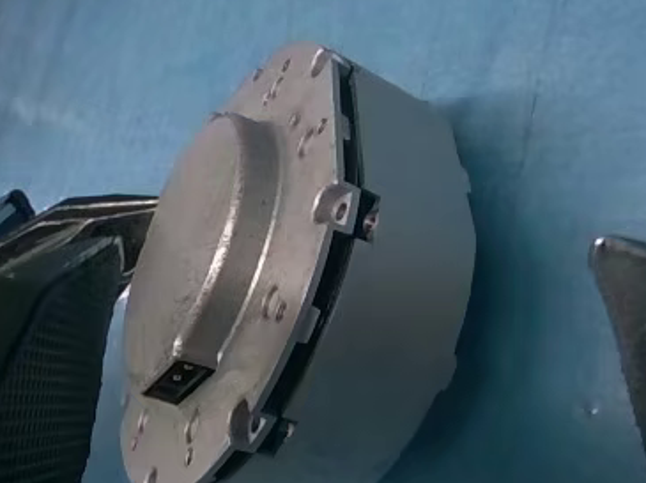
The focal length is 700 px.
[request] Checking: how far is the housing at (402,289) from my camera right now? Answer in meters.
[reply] I'd estimate 0.104 meters.
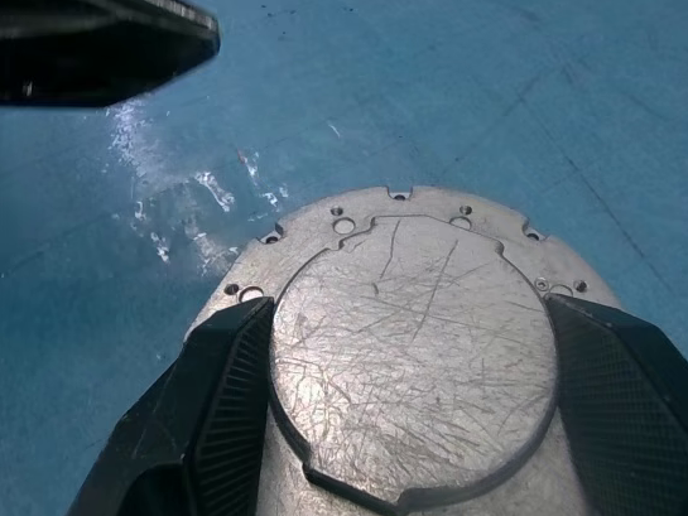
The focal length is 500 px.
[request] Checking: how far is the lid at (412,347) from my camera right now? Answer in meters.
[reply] I'd estimate 0.093 meters.
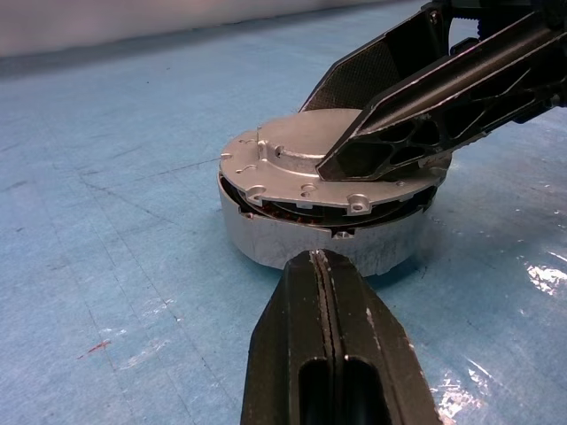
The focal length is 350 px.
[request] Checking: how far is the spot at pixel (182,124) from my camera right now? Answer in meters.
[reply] I'd estimate 0.278 meters.
